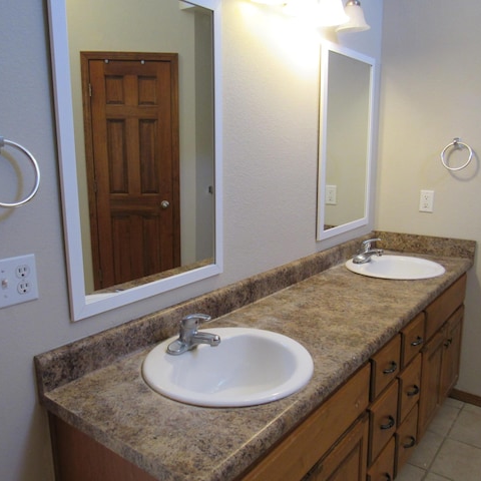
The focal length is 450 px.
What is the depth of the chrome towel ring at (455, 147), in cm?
231.6
